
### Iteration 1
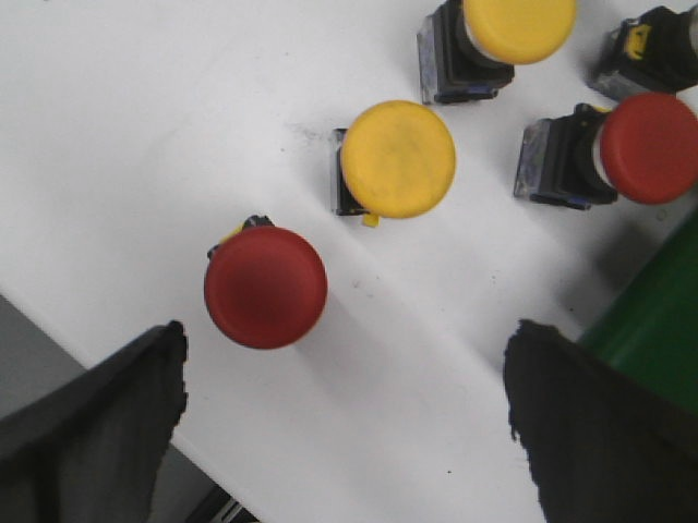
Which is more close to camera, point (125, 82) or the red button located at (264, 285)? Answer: The red button located at (264, 285)
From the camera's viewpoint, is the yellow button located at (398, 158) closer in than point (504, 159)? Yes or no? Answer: Yes
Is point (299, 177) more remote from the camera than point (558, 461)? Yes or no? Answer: Yes
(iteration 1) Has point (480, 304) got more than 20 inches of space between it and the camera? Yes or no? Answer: No

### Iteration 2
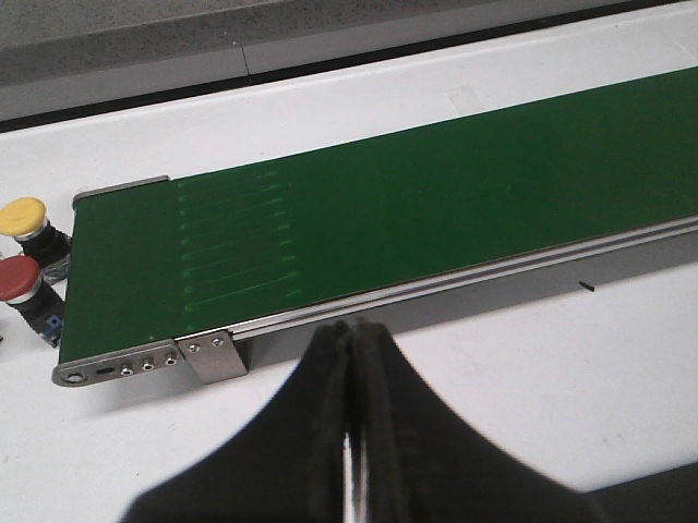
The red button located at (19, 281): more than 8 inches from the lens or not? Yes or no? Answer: Yes
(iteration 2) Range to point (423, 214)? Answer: 16 inches
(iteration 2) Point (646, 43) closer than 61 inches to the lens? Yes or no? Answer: Yes
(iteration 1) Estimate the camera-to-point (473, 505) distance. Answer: 10 inches
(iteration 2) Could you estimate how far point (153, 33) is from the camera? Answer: 22 inches
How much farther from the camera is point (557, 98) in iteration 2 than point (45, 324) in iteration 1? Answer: 9 inches
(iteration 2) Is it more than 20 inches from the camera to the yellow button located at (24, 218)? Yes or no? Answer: No
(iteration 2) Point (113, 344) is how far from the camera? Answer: 14 inches
